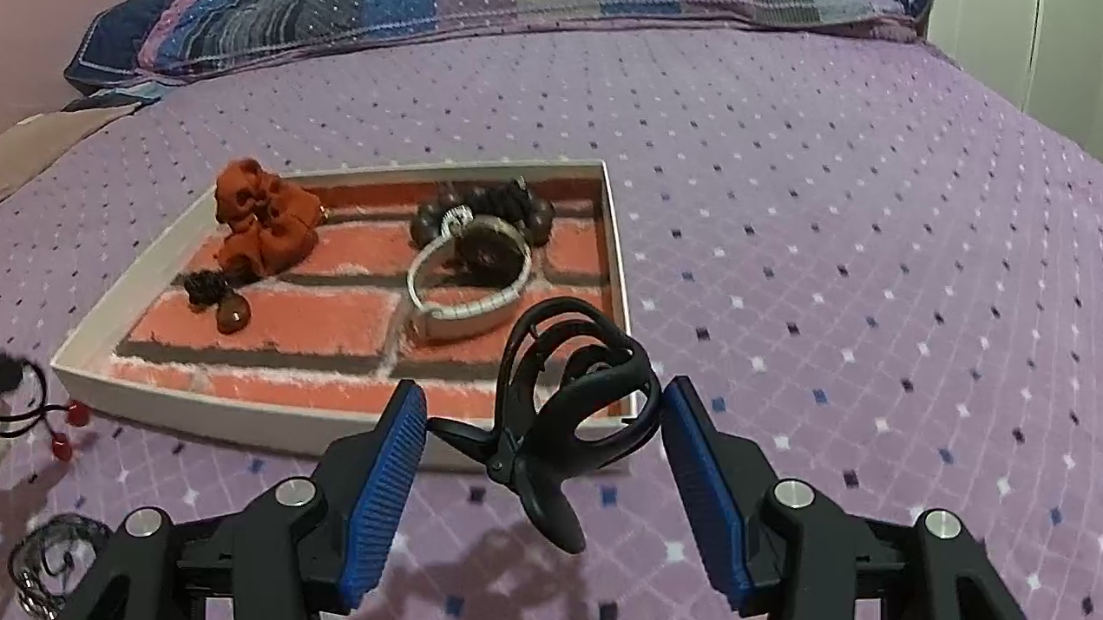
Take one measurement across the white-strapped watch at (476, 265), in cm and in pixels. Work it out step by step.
Actual span ≈ 8.0 cm
Edge pixels: (425, 341), (506, 223)
Span in the image = √((506 − 425)² + (341 − 223)²) = 143 px
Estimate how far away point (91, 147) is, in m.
0.709
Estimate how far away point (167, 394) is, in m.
0.205
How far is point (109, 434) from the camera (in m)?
0.218
